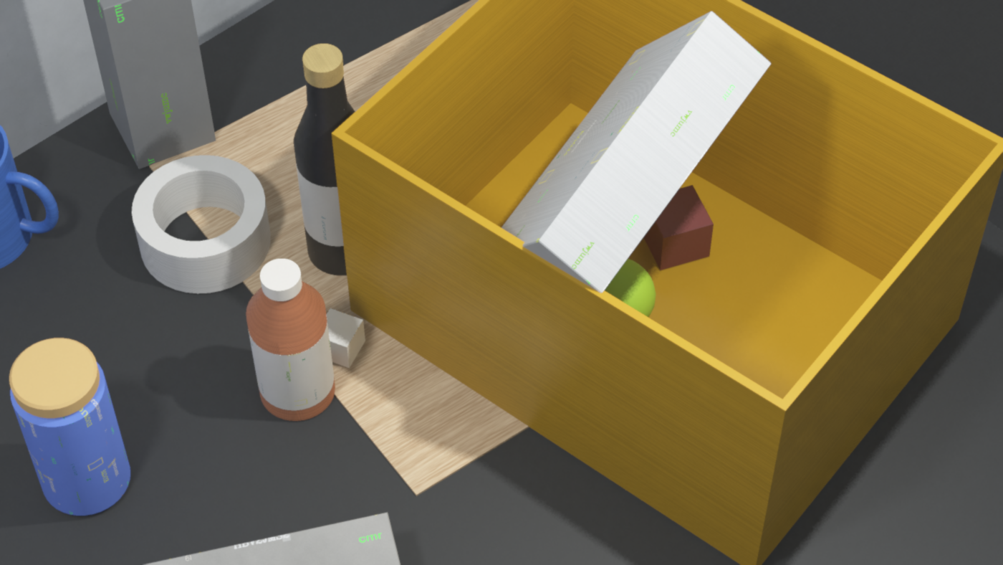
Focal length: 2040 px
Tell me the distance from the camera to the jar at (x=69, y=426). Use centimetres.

146 cm

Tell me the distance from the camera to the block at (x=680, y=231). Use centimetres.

167 cm

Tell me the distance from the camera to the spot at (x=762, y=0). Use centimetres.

314 cm

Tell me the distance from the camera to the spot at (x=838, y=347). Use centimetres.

139 cm

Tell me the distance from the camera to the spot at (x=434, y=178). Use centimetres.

167 cm

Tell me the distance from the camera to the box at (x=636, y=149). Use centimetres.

143 cm

